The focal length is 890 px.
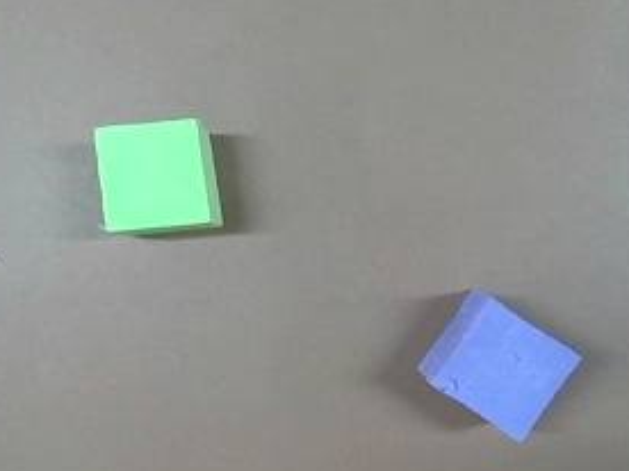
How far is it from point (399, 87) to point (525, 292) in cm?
14.8

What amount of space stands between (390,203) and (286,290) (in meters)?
0.084

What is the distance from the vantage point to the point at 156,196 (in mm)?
497

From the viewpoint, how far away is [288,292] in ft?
1.818

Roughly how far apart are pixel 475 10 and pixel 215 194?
19.3 centimetres

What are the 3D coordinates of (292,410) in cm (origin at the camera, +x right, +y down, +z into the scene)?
(-1.4, 11.1, 55.3)

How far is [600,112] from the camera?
554mm

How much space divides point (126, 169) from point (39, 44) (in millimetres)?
122

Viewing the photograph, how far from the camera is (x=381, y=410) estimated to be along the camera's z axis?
552mm

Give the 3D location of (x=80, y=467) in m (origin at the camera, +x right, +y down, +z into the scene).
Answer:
(-0.151, 0.150, 0.553)

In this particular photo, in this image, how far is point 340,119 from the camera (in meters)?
0.556

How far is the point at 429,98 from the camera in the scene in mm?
555

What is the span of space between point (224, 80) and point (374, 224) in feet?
0.421

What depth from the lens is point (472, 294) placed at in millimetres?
536

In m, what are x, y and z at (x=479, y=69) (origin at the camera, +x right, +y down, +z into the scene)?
(0.099, -0.100, 0.555)

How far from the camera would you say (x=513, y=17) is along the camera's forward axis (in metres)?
0.556

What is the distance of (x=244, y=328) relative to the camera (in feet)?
1.817

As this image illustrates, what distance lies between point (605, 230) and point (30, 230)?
35.8 cm
